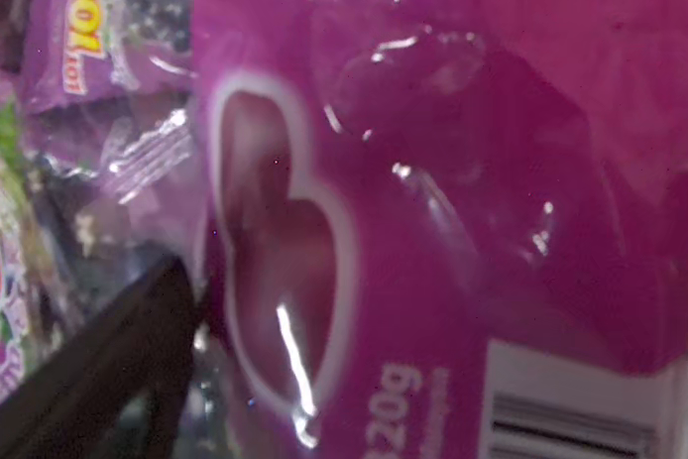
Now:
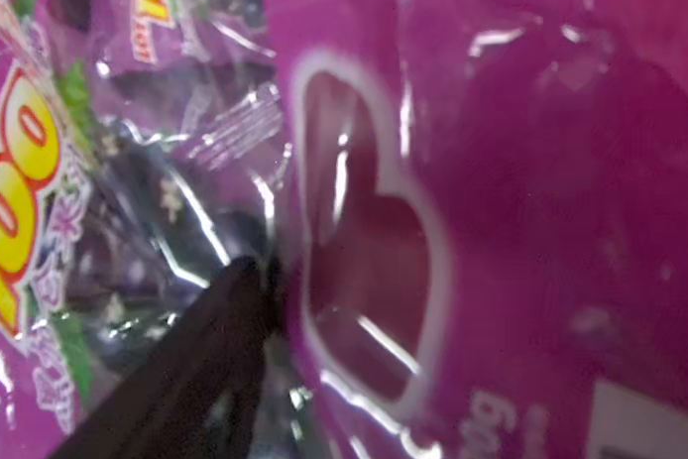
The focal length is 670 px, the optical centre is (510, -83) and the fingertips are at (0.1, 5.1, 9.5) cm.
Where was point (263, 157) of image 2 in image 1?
[183, 168]
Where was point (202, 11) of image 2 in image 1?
[133, 40]
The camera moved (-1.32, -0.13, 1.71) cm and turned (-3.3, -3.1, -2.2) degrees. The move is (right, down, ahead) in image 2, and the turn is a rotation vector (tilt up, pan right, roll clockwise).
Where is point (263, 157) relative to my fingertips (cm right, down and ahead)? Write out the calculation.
Same point in image 1: (183, 168)
Lens distortion: small
Corrected for the turn = (183, 168) rotated by (3.3, 3.1, 2.2) degrees = (224, 108)
Disparity in y = 108 - 157 = -49 px
Pixels from centre = 108 - (-83) = 191 px
Depth = (focal length * move down - pixels from centre * move ahead) / disparity = (670 * (-0.13) - 191 * 1.71) / (-49) = (-87.1 - 326.61) / (-49) = -413.71 / (-49) = 8.4 cm
Right of the camera ≈ -3.1 cm
Down from the camera ≈ 2.8 cm
Offset = (right, down, depth) - fingertips = (-3.1, 2.8, 8.4) - (0.1, 5.1, 9.5) = (-3.2, -2.3, -1.1) cm
Would closing now pinch that exact spot? no
